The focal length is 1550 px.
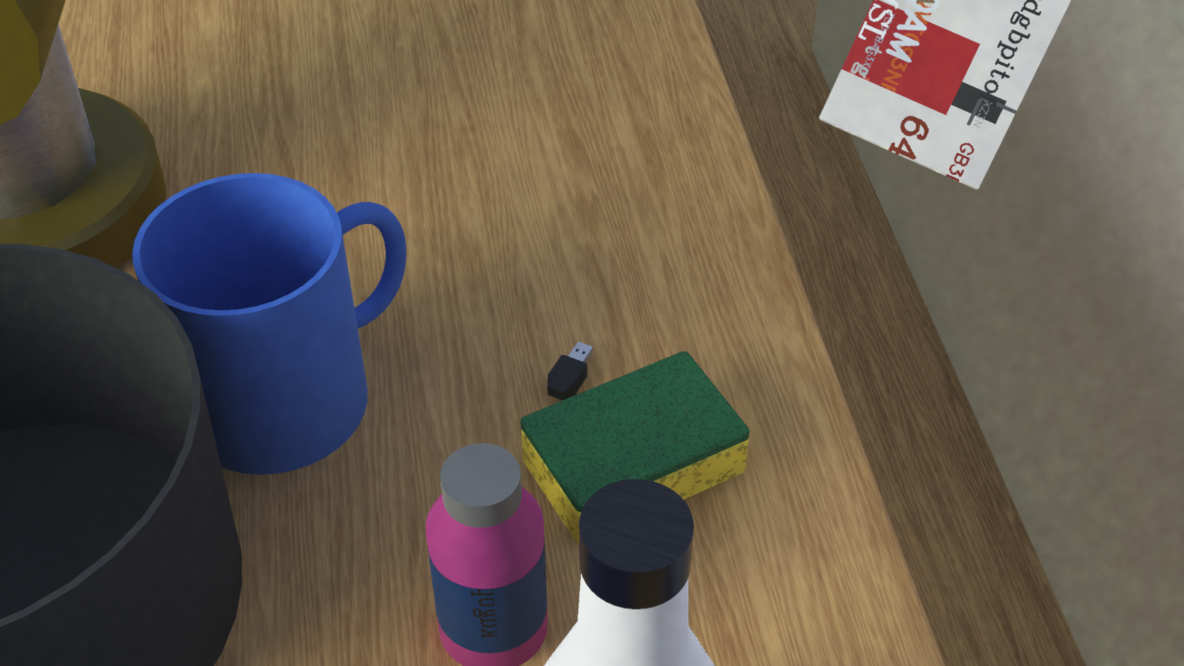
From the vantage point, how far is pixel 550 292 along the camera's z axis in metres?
0.787

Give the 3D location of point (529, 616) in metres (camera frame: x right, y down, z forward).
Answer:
(-0.025, 0.113, 0.619)

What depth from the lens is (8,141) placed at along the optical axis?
2.438ft

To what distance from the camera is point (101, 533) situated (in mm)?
679

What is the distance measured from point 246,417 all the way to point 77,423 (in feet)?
0.325

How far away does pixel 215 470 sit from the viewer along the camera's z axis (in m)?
0.611

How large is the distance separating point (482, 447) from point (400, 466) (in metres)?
0.134

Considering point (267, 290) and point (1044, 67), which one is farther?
point (1044, 67)

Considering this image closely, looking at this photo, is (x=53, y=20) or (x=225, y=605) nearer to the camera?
(x=225, y=605)

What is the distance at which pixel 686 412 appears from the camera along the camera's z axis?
69.2cm

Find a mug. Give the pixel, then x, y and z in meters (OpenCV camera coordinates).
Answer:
[282,347], at (-0.131, 0.006, 0.652)

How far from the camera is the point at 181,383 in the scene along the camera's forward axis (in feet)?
2.123

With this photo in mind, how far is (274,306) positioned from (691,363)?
0.637 feet

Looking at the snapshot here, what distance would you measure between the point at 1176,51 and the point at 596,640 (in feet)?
2.617

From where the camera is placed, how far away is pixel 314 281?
64.4 centimetres

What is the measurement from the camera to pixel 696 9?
0.955 m

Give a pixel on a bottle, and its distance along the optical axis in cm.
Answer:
(487, 559), 58.3 cm

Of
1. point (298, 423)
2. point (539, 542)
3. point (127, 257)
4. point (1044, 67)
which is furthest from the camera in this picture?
point (1044, 67)

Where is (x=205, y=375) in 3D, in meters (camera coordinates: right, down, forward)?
(-0.165, 0.018, 0.661)
